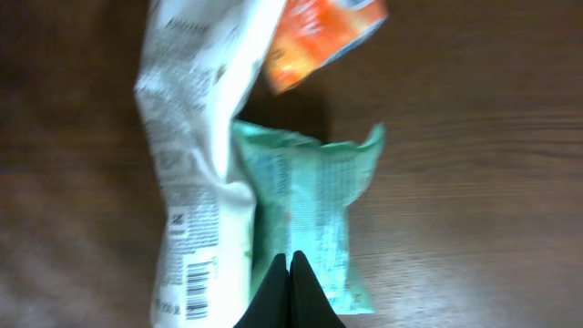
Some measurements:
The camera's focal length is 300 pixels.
range the mint-green pouch at <314, 210> to the orange packet at <319, 37> (m) = 0.09
sensor-to-mint-green pouch at <314, 210> distance (m) = 0.14
the white sachet at <196, 164> → point <156, 304> length (m) = 0.07
